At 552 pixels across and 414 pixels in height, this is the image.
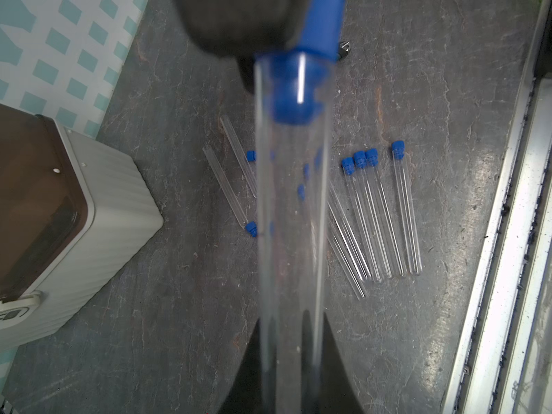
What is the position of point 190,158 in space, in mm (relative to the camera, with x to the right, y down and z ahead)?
(-151, -81, 421)

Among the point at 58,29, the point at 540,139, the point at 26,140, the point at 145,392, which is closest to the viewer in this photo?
the point at 540,139

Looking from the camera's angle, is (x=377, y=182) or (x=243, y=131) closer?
(x=377, y=182)

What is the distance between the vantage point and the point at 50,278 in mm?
320

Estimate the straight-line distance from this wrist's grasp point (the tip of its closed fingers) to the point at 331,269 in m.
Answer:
0.230

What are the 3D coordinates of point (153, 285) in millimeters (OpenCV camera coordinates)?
(-208, 126, 412)

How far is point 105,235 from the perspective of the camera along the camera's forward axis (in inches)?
12.95

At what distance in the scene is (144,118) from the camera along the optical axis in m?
0.475

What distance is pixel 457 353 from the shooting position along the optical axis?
25.5cm

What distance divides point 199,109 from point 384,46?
0.323 m

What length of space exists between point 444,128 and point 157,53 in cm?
54.6

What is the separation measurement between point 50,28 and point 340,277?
65.4 centimetres

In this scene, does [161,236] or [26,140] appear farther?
[161,236]

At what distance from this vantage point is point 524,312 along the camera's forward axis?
239mm

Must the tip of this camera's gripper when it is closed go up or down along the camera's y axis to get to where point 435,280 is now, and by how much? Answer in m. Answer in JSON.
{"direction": "down", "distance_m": 0.034}

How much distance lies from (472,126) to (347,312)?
0.897 ft

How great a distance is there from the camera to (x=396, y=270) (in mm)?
286

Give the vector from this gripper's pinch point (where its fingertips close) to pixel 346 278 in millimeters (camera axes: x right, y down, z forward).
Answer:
(89, 40, 209)

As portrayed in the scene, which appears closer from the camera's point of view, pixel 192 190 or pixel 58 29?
pixel 192 190

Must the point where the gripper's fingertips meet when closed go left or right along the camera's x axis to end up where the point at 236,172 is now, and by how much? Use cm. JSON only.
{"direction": "left", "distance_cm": 7.0}

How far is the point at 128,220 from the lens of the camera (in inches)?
13.71

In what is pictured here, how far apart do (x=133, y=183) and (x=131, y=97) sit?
0.209 meters

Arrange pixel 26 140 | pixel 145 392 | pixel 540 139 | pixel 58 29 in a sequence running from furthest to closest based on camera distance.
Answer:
1. pixel 58 29
2. pixel 145 392
3. pixel 26 140
4. pixel 540 139

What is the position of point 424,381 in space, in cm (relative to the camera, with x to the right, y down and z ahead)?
(17.3, 18.9, 26.3)

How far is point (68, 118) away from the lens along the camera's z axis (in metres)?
0.502

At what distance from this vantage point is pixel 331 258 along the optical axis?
315 mm

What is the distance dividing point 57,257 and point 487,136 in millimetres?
545
